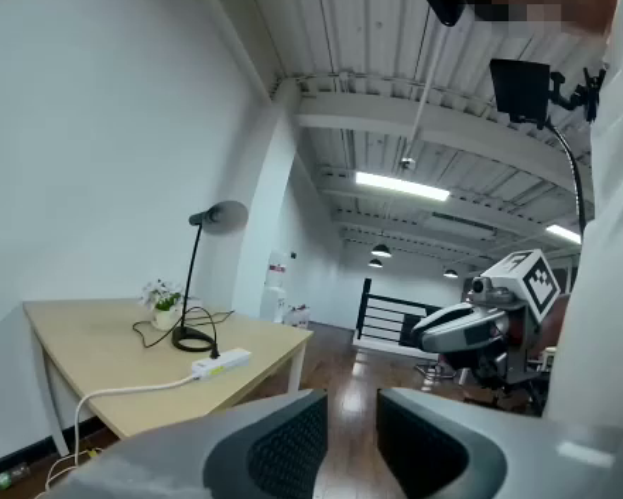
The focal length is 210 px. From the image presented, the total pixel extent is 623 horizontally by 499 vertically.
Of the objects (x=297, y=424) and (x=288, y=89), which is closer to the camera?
(x=297, y=424)

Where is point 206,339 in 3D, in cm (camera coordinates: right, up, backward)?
(-35.5, -28.9, -64.6)

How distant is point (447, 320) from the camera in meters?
0.227

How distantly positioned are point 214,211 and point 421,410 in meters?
0.756

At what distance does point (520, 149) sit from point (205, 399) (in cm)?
263.4

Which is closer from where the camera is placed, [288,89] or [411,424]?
[411,424]

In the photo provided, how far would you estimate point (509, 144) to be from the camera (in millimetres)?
1382

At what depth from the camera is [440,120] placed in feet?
5.207

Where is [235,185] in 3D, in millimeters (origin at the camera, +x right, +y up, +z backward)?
(-619, 519, -1711)

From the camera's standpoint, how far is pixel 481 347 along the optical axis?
182 millimetres

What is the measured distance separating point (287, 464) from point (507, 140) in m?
2.476

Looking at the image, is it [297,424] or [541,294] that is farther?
[541,294]

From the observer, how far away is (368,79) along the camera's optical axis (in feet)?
5.434

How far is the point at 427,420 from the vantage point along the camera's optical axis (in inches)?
2.04

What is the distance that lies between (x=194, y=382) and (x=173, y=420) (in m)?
0.138

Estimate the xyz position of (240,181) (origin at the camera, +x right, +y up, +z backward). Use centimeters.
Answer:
(-57.1, 54.9, -170.3)

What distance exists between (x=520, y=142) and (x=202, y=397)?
2700 millimetres

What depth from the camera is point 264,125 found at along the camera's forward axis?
1758 millimetres

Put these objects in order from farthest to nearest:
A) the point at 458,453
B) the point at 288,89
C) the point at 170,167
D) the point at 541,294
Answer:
the point at 288,89 > the point at 170,167 > the point at 541,294 > the point at 458,453

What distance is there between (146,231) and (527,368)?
1524mm

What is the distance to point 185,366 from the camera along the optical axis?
0.447 metres

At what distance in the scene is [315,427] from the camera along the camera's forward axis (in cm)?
7.8

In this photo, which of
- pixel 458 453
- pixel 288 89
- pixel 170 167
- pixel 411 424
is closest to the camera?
pixel 458 453
